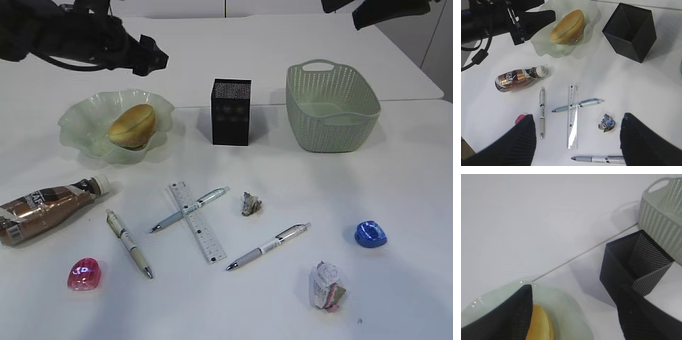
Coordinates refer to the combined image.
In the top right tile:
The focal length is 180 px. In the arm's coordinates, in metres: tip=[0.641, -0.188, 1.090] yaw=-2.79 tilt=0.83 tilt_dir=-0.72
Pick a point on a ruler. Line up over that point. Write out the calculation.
Ruler: pixel (573, 116)
Where the gripper would land: (641, 127)
Gap right in the picture ≈ -0.165 m
Gap up in the picture ≈ 0.030 m
Picture right, in the arm's axes = (cos(yaw), sin(yaw)) = (cos(-2.79), sin(-2.79)) = (-0.939, -0.344)
Picture up, in the arm's axes = (-sin(yaw), cos(yaw)) = (0.344, -0.939)
Move = gap right × picture right + gap up × picture up = -0.165 × (-0.939, -0.344) + 0.030 × (0.344, -0.939) = (0.165, 0.029) m
New position = tip + move = (0.641, -0.188) + (0.165, 0.029) = (0.806, -0.159) m
Distance to move = √(0.165² + 0.029²) = 0.168 m
Lined up already (within 0.02 m)? 0.168 ≥ 0.02, so no
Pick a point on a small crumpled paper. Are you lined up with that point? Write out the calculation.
Small crumpled paper: pixel (607, 122)
Where the gripper would land: (641, 127)
Gap right in the picture ≈ -0.070 m
Gap up in the picture ≈ 0.012 m
Picture right, in the arm's axes = (cos(yaw), sin(yaw)) = (cos(-2.79), sin(-2.79)) = (-0.939, -0.344)
Picture up, in the arm's axes = (-sin(yaw), cos(yaw)) = (0.344, -0.939)
Move = gap right × picture right + gap up × picture up = -0.070 × (-0.939, -0.344) + 0.012 × (0.344, -0.939) = (0.070, 0.013) m
New position = tip + move = (0.641, -0.188) + (0.070, 0.013) = (0.711, -0.175) m
Distance to move = √(0.070² + 0.013²) = 0.071 m
Lined up (within 0.02 m)? 0.071 ≥ 0.02, so no
